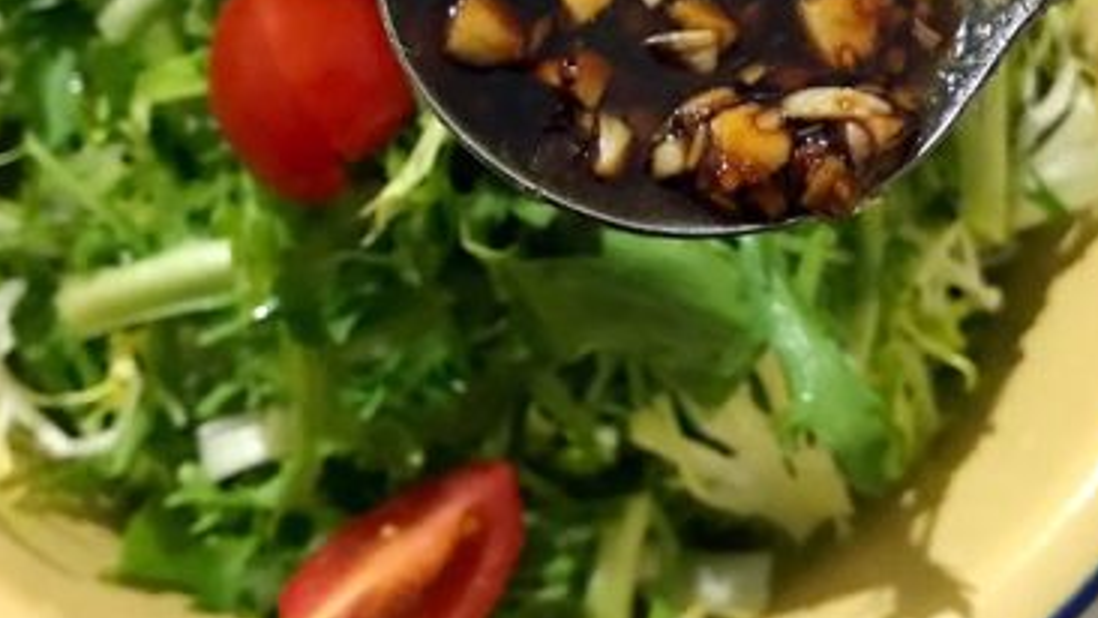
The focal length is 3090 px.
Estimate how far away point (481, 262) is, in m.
0.391
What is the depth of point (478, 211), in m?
0.387
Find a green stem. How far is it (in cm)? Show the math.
Position in the image: (148, 289)
Endpoints: (58, 316), (232, 262)
Apparent size = sqrt((232 - 58)**2 + (316 - 262)**2) = 182 px
Actual size ~ 2.3 cm
Depth = focal length * actual size / apparent size = 3090 * 2.3 / 182 = 39.0 cm
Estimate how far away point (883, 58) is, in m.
0.356
